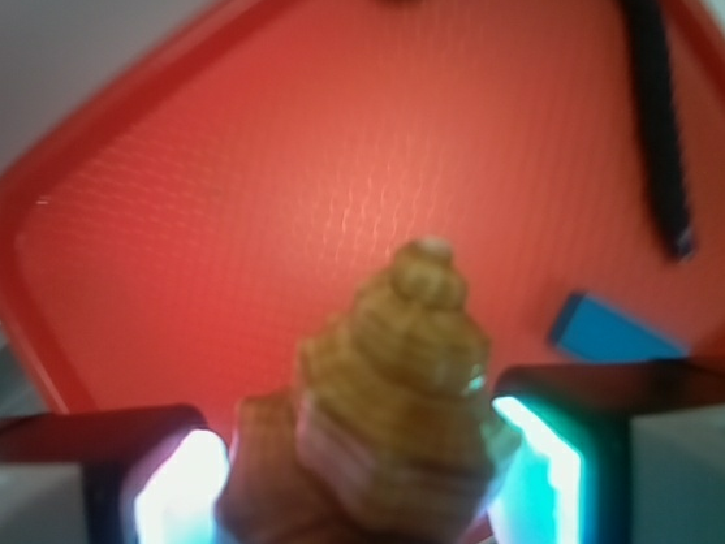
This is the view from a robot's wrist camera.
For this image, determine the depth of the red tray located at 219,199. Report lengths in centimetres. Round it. Approximately 23 centimeters
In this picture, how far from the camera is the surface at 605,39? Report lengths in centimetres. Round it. Approximately 22 centimeters
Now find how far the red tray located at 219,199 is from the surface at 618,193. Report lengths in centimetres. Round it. Approximately 21 centimeters
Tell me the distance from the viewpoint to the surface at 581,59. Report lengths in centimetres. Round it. Approximately 22 centimeters
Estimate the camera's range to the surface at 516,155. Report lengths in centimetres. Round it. Approximately 22 centimeters
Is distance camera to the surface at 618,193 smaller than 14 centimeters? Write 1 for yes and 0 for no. 0
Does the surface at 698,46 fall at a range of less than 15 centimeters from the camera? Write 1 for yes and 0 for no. 0
